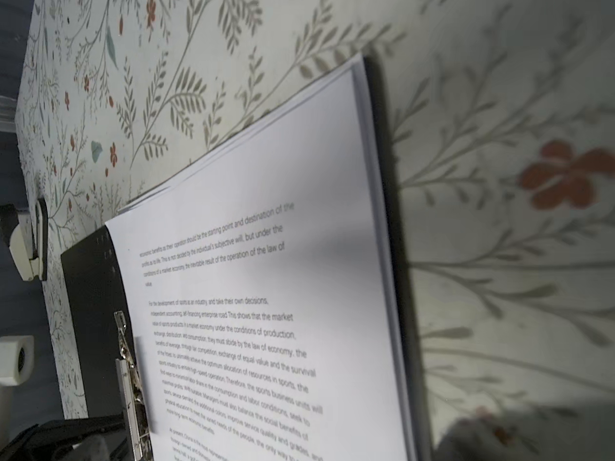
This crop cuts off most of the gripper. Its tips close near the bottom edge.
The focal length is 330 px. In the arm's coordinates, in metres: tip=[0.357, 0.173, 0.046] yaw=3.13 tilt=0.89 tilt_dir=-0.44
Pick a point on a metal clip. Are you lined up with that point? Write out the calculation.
Metal clip: pixel (128, 372)
Where the gripper would land, going straight down: (342, 408)
Error right in the picture ≈ -0.209 m
Error up in the picture ≈ -0.055 m, after correcting for the viewing angle (in raw pixels, the point is above the landing spot)
Picture right, in the arm's axes = (cos(yaw), sin(yaw)) = (cos(3.13), sin(3.13)) = (-1.000, 0.012)
Picture up, in the arm's axes = (-sin(yaw), cos(yaw)) = (-0.012, -1.000)
Move = error right * picture right + error up * picture up = -0.209 * (-1.000, 0.012) + (-0.055) * (-0.012, -1.000) = (0.210, 0.052) m
New position = tip + move = (0.357, 0.173) + (0.210, 0.052) = (0.567, 0.225) m
Distance to move = sqrt(0.210^2 + 0.052^2) = 0.216 m
Lined up (within 0.02 m)? 0.216 >= 0.02, so no
